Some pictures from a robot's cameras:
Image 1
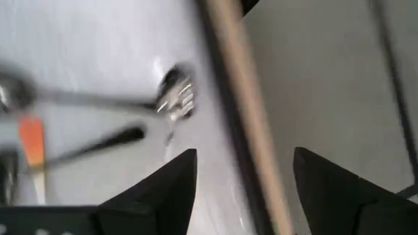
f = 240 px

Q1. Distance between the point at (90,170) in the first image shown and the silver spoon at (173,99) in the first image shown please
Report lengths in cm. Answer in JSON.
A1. {"value_cm": 10.2}

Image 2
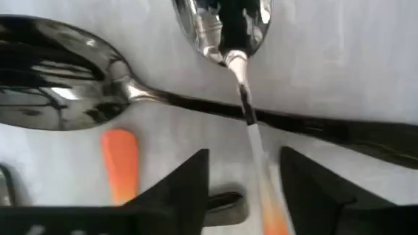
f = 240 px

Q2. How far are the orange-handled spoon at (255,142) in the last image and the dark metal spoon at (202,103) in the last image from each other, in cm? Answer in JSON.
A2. {"value_cm": 2.9}

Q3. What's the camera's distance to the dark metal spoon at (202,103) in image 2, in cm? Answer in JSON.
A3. {"value_cm": 10.7}

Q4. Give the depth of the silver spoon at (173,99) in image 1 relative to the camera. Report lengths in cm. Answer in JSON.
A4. {"value_cm": 24.3}

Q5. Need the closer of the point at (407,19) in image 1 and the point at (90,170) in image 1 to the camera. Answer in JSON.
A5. {"value": "point at (90,170) in image 1"}

